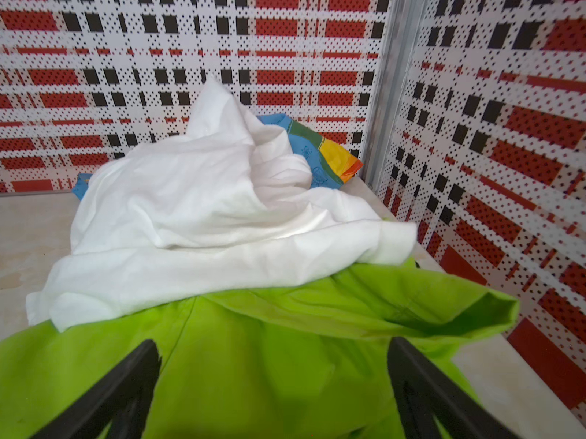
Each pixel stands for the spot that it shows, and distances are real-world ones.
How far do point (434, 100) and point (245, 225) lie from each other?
1.210ft

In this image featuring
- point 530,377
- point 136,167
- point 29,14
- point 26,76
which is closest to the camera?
point 136,167

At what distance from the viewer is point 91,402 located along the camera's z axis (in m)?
0.064

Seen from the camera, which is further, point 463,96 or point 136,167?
point 463,96

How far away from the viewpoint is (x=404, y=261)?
0.542 feet

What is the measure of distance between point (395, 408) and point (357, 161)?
350 millimetres

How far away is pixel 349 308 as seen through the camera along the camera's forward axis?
14.7 centimetres

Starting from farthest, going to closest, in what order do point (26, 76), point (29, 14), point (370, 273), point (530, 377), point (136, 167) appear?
point (26, 76) → point (29, 14) → point (530, 377) → point (136, 167) → point (370, 273)

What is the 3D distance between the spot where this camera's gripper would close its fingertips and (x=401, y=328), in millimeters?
77

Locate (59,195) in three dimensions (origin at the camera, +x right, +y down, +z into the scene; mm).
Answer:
(-407, -40, 399)

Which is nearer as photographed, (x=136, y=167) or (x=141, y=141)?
(x=136, y=167)

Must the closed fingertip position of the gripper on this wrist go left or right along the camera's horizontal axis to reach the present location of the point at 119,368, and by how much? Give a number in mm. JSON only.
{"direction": "left", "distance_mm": 48}

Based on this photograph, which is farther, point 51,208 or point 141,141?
point 141,141

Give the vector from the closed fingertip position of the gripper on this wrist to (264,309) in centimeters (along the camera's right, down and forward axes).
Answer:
(-0.8, -0.4, 3.7)

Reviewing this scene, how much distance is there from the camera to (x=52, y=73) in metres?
0.362

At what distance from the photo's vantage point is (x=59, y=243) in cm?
30.8

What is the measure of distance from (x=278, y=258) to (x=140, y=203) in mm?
98

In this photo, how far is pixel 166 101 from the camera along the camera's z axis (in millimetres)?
421

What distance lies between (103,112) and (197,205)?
421 millimetres

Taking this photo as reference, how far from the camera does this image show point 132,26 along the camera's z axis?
13.90 inches

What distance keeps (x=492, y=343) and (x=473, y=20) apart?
0.345 metres

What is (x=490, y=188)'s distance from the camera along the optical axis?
308 mm

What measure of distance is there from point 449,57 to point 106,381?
462 millimetres

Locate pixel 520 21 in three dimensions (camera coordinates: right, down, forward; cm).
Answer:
(23.1, -19.0, 26.4)

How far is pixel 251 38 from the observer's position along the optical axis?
39.3 centimetres

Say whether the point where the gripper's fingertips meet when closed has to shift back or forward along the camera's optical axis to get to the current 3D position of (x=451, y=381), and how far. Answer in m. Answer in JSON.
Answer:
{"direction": "back", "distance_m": 0.019}

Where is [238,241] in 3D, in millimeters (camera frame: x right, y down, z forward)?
(-36, 14, 159)
